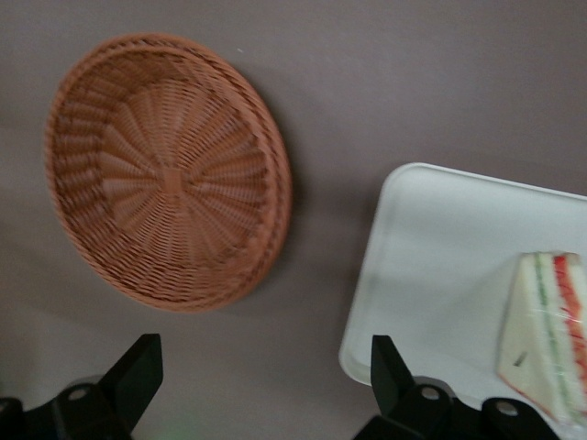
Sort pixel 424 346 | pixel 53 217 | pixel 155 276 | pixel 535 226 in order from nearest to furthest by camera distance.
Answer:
1. pixel 535 226
2. pixel 424 346
3. pixel 155 276
4. pixel 53 217

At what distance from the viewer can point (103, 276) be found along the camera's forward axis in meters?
0.42

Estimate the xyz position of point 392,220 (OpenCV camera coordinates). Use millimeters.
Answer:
(101, -5, 374)

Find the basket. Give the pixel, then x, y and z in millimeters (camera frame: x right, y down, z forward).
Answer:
[165, 175], at (-151, -57, 411)

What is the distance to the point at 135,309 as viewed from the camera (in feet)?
1.63

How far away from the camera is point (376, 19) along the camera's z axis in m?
0.33

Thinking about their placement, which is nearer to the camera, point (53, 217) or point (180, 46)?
point (180, 46)

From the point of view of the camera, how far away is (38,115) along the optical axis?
450 millimetres

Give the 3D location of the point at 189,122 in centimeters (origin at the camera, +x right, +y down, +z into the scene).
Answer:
(-11.6, -11.1, 38.5)

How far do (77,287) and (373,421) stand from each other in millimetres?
544

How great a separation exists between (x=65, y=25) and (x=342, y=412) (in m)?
0.58

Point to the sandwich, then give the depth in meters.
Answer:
[544, 330], 0.308 meters

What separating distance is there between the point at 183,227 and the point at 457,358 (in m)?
0.35

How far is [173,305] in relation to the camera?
406mm

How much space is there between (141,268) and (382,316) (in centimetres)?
29.6

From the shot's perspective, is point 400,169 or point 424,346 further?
point 424,346

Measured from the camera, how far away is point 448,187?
0.35 metres

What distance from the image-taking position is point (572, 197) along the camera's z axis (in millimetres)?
327

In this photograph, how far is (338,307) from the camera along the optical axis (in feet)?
1.37
